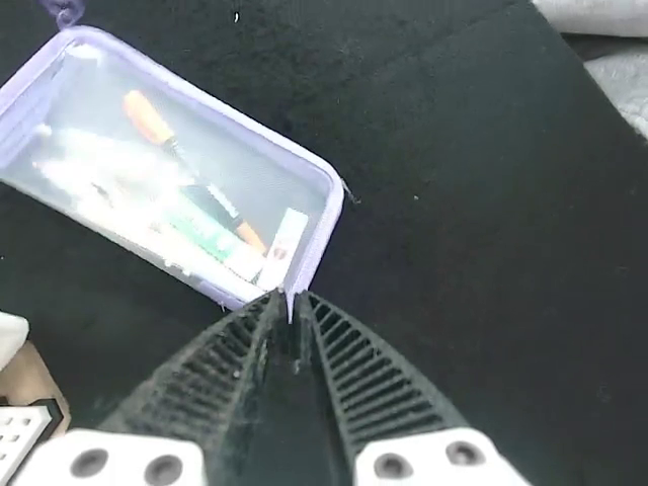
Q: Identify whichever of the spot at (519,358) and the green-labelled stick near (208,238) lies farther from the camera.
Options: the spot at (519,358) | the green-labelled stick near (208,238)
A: the spot at (519,358)
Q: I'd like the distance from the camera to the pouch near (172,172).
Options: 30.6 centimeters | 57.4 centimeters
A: 30.6 centimeters
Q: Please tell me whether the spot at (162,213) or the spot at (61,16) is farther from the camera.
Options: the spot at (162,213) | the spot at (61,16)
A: the spot at (61,16)
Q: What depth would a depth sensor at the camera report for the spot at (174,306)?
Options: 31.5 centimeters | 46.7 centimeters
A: 31.5 centimeters
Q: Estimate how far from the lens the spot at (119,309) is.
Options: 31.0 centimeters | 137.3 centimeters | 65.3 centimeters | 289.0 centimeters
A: 31.0 centimeters
